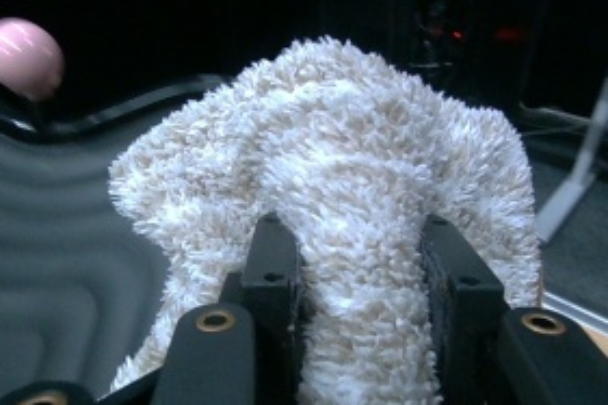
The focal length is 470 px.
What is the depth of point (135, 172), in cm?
14.9
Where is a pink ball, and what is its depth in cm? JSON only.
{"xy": [20, 50], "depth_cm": 20.6}
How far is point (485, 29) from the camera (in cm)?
174.7
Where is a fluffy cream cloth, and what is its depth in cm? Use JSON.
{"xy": [329, 144], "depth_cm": 11.6}
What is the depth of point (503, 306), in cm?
8.1
